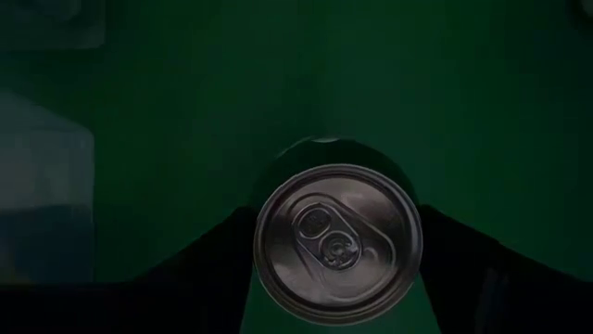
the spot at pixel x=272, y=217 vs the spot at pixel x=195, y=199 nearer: The spot at pixel x=272, y=217
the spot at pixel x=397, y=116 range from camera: 23.2 cm
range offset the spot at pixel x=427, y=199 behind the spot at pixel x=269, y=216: 12.0 cm
